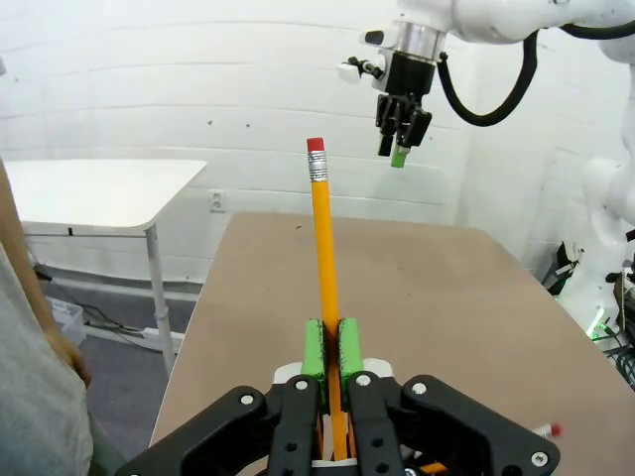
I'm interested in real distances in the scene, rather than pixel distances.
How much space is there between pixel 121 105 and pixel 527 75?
1.707 meters

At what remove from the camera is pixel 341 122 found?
159.0 centimetres

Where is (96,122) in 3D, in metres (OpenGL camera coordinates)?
(-1.114, 0.609, -1.512)

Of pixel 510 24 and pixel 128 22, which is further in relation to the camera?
pixel 128 22

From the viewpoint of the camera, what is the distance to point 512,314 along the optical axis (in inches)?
19.33

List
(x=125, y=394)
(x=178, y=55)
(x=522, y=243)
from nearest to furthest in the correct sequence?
(x=125, y=394), (x=178, y=55), (x=522, y=243)

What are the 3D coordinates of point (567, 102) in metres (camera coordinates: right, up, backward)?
(1.385, 0.776, -1.543)

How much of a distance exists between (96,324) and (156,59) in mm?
1361

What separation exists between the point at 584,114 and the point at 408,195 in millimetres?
1213

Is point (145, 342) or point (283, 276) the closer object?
point (283, 276)

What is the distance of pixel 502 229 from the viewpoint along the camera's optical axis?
187.0cm

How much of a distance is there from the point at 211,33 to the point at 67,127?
0.914m

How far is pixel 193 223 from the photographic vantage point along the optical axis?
5.876ft

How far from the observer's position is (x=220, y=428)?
8.5cm

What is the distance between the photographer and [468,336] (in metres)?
0.441

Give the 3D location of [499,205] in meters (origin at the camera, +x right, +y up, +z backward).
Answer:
(1.006, 0.204, -1.802)

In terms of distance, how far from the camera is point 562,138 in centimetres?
163.7

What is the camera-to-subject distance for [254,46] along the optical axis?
141.2 centimetres

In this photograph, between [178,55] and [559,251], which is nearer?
[178,55]

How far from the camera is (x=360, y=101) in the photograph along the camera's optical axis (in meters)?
1.547

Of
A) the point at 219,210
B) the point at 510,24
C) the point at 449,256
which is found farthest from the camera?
the point at 219,210

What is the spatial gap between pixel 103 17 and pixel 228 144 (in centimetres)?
94.3

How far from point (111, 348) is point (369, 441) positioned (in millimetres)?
1791
